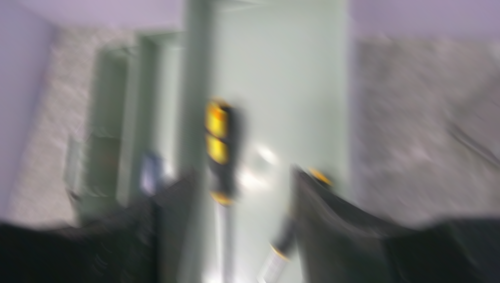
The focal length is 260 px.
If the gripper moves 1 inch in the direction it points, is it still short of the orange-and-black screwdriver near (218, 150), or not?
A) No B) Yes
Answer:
B)
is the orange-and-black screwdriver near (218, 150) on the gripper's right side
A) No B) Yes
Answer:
A)
